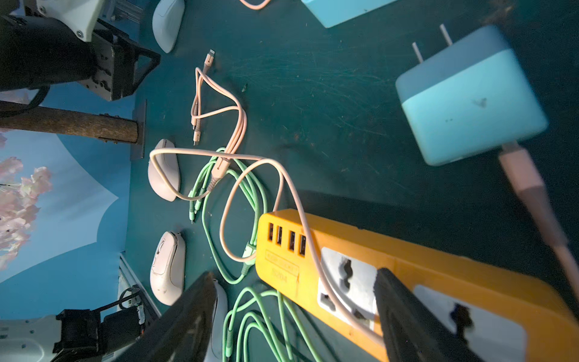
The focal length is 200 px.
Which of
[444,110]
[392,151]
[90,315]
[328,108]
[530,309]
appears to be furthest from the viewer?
[90,315]

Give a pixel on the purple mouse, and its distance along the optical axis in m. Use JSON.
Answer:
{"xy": [222, 310], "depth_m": 0.235}

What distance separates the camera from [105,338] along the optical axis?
0.374m

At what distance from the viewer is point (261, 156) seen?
8.51 inches

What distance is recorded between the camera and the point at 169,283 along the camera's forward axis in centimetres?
31.0

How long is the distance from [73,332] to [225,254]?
1.120 ft

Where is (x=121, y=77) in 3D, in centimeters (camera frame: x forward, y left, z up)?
(24.2, 20.1, 10.2)

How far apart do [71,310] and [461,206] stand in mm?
587

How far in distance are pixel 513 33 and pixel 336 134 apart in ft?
0.335

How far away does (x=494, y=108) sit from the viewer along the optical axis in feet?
0.283

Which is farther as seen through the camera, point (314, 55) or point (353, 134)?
point (314, 55)

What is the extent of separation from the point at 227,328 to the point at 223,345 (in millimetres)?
16

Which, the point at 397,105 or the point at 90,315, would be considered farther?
the point at 90,315

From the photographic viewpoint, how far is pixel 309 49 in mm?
182

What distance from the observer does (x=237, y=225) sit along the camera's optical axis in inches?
9.42

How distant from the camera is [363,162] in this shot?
5.67 inches

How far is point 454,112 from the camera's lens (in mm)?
95

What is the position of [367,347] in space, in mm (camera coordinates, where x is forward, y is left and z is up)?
(104, -40, -86)
